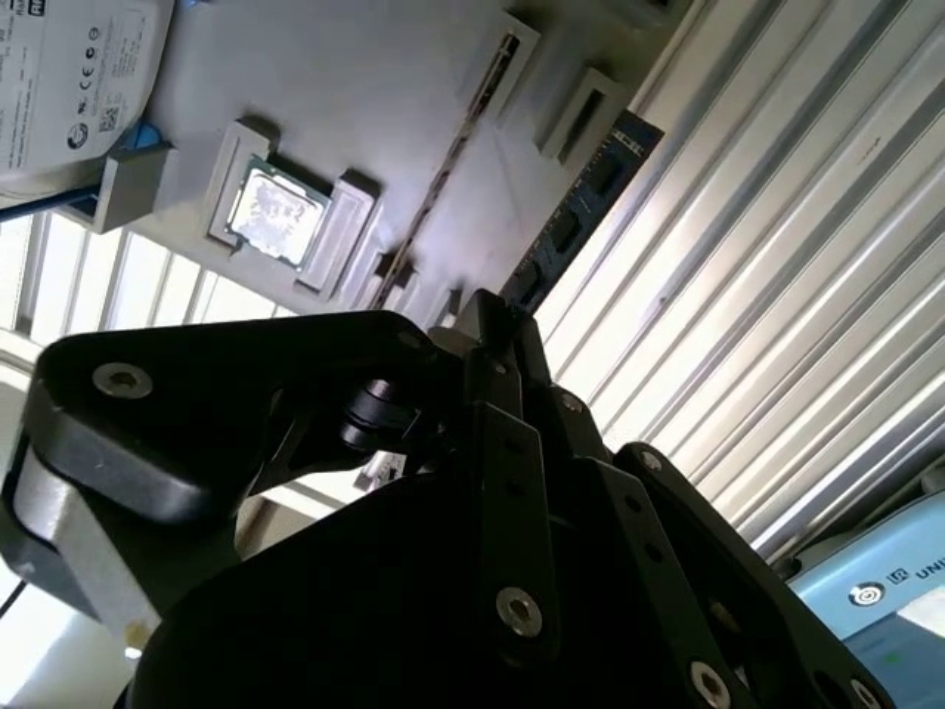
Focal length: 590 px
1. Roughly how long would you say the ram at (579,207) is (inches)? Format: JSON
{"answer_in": 2.1}
